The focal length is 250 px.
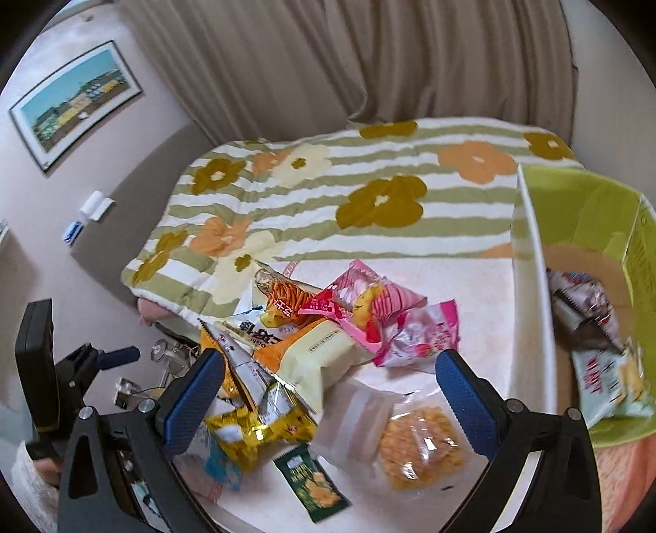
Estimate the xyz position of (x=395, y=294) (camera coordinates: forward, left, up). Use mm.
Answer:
(278, -75, -15)

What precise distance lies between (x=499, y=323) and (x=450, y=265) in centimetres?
10.9

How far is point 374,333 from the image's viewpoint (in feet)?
0.828

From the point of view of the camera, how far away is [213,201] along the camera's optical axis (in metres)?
0.982

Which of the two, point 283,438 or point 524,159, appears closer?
point 283,438

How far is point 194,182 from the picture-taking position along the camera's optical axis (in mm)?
1092

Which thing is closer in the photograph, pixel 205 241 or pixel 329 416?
pixel 329 416

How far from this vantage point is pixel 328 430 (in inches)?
9.06

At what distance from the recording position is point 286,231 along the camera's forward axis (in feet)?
2.547

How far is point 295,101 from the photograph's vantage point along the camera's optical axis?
45.58 inches

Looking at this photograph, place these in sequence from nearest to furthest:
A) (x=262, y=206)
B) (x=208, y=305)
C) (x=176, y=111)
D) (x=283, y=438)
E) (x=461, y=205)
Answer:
(x=283, y=438), (x=461, y=205), (x=208, y=305), (x=262, y=206), (x=176, y=111)

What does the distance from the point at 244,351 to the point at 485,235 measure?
0.588 metres

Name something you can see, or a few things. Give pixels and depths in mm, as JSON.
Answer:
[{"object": "green box", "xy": [529, 286], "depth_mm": 190}]

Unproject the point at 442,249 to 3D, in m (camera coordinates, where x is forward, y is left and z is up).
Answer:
(0.557, -0.271, 0.074)

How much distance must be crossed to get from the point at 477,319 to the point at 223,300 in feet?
2.060

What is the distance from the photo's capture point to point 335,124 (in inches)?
48.65

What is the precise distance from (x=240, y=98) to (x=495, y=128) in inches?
54.79

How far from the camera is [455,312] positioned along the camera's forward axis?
0.922 ft
